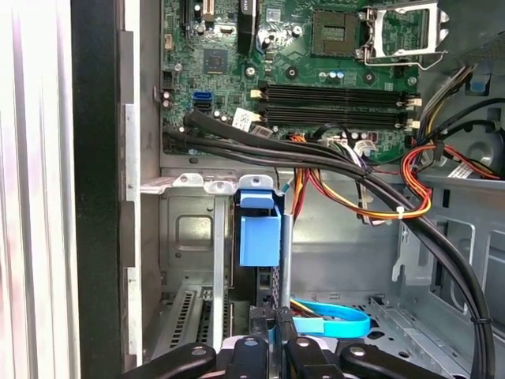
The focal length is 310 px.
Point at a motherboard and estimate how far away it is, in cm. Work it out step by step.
Pixel: (237, 71)
Edge pixels: (162, 77), (417, 81)
Size in pixels = √((417 - 162)² + (81 - 77)²) = 255 px
Physical size ≈ 24.0 cm
Depth = focal length · physical size / size in pixels = 310 · 24.0 / 255 = 29.2 cm
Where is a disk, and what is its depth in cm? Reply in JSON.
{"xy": [259, 237], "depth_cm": 16.2}
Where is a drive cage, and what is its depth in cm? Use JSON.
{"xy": [192, 237], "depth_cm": 31.4}
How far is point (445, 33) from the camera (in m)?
0.27
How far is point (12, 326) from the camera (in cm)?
31.5
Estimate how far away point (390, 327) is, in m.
0.28
